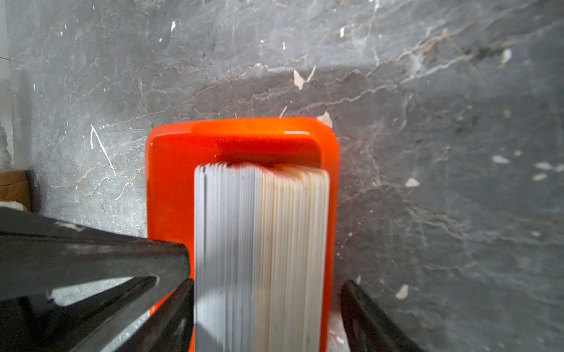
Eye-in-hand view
> Please report the distance between the lens and the spot at (x=304, y=82). Tell me briefly.
0.102 m or so.
> Check whether the spot at (x=50, y=157) lies at a greater depth than the spot at (x=231, y=118). (Y/N)
Y
> Taking the spot at (x=491, y=39) as the closer one, how much farther is the spot at (x=162, y=36)? Tell me briefly.
Close to 0.083 m.
> Looking at this photo, what's the depth of the spot at (x=395, y=84)? Tell me briefly.
Somewhere near 0.083 m.
> Estimate the distance from the camera to the spot at (x=475, y=140). Tell me briefly.
Depth: 0.073 m.
